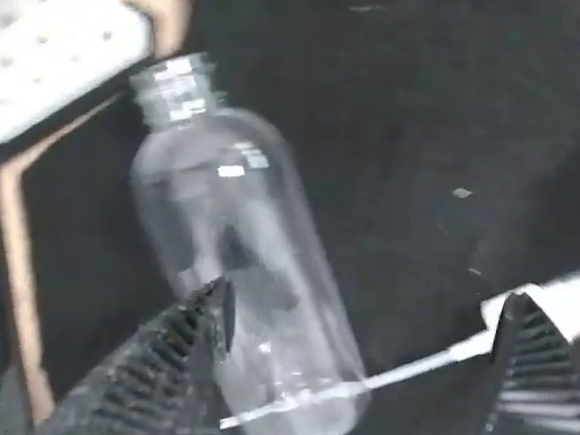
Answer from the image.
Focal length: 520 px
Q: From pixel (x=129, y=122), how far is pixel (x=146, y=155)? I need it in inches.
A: 0.5
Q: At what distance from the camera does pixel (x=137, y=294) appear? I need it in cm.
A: 17.1
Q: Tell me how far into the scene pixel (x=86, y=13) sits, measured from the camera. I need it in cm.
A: 13.7
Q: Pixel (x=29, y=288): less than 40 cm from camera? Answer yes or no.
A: Yes
